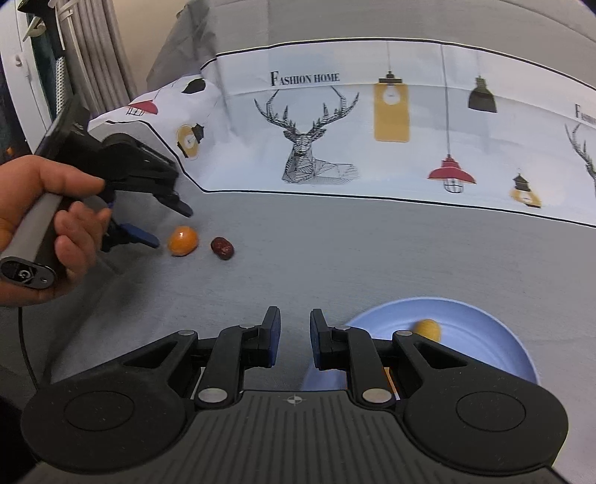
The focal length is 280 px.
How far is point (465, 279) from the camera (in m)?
0.263
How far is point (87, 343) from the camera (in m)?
0.257
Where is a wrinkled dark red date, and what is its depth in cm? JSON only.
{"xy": [222, 247], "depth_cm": 32.6}
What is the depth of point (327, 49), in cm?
40.7
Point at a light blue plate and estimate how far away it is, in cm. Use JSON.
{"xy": [470, 331], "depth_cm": 20.6}
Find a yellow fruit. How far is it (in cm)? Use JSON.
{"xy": [427, 328], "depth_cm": 20.7}
